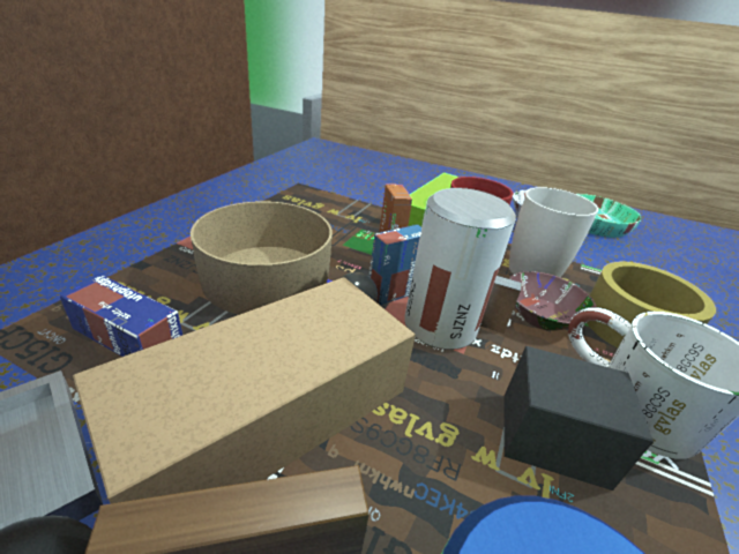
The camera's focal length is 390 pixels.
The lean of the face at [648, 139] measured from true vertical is 0°.
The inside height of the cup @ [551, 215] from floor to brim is 8.5 cm.
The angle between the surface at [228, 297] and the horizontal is 87°.
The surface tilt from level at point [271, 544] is 90°.
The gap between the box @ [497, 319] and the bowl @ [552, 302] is 0.6 cm.
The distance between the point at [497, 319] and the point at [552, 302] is 8.6 cm.
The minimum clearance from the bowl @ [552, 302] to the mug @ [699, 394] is 1.2 cm.
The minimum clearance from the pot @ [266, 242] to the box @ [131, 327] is 4.6 cm.
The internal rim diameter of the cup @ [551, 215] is 7.0 cm.
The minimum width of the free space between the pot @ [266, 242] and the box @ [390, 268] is 4.0 cm.
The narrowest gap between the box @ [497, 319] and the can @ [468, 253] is 0.5 cm.
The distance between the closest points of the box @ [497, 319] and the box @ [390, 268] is 6.6 cm.
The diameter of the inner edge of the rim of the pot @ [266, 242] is 12.2 cm.
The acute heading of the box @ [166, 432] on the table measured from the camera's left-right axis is 40°.
